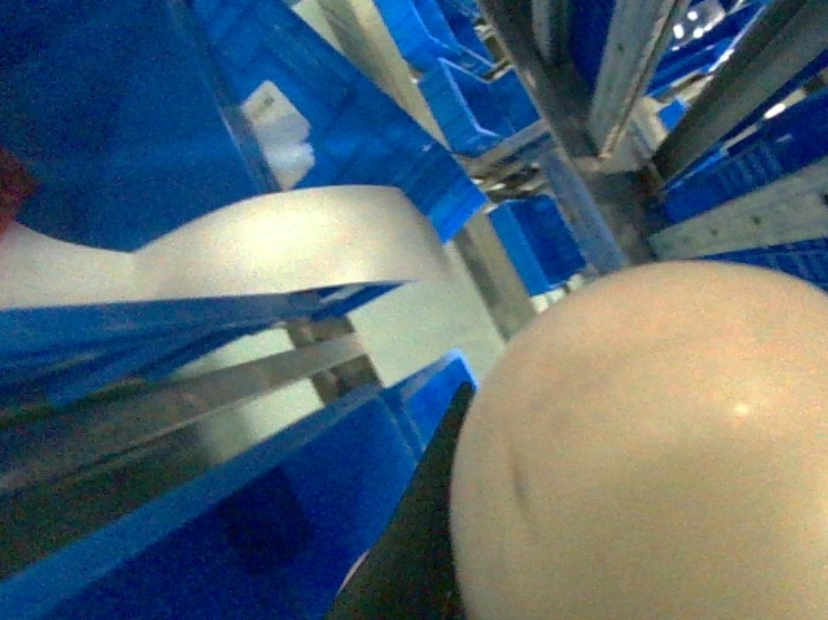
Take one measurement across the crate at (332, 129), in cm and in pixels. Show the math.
True size ≈ 33.4 cm
Endpoints: (195, 5), (450, 237)
Size in the image = √((450 − 195)² + (237 − 5)²) = 345 px
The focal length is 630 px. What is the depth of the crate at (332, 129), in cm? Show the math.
Distance from the camera = focal length × true size / size in the image = 630 × 33.4 / 345 = 61.0 cm
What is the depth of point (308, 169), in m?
0.599
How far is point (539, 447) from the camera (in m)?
0.076
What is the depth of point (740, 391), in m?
0.070
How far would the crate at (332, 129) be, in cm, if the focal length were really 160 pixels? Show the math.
Distance from the camera = focal length × true size / size in the image = 160 × 33.4 / 345 = 15.5 cm
